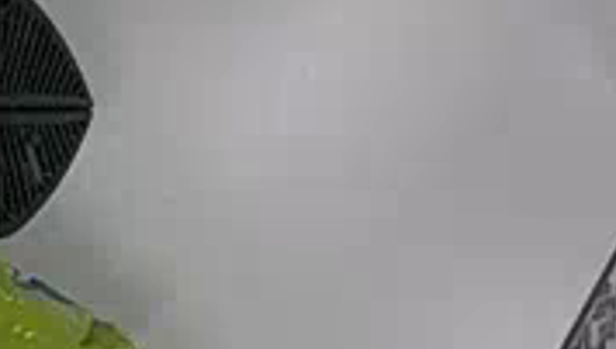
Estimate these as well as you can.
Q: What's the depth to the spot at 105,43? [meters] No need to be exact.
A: About 0.23 meters from the camera.
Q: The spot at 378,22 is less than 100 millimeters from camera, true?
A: No.
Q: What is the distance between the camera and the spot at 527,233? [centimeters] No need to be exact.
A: Looks like 43 centimeters.
